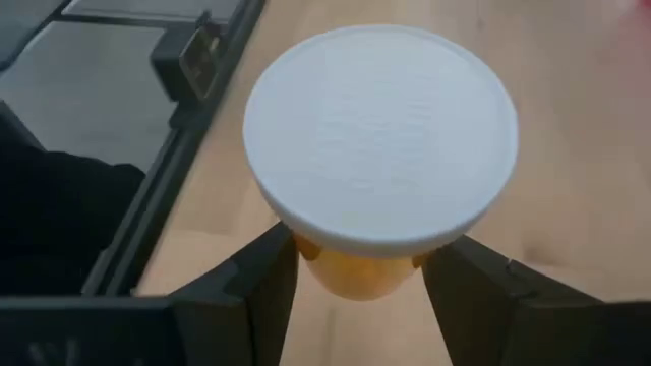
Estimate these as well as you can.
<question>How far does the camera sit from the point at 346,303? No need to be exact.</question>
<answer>7 inches</answer>
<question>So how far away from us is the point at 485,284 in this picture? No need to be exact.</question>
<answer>3 inches</answer>
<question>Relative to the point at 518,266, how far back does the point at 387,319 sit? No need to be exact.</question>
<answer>4 inches</answer>
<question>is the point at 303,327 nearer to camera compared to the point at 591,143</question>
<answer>yes</answer>
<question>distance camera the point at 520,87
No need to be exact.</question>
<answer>12 inches</answer>
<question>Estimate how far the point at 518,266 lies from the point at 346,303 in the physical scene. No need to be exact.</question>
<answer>5 inches</answer>
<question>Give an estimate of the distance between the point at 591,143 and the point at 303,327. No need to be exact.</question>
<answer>10 inches</answer>
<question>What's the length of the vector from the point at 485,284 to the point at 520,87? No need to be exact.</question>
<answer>11 inches</answer>
